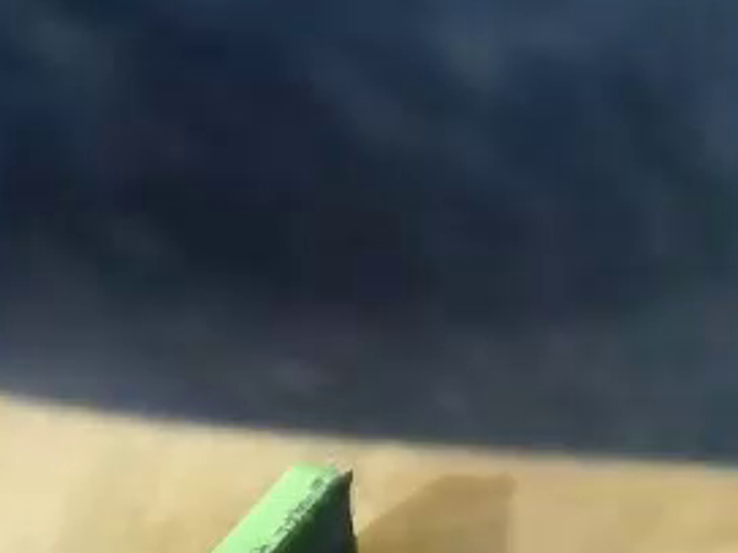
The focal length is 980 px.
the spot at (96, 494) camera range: 24 cm.
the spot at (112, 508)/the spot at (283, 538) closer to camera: The spot at (283, 538).
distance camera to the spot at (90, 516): 23 cm.
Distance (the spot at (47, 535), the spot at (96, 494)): 2 cm.
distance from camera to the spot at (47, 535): 24 cm.
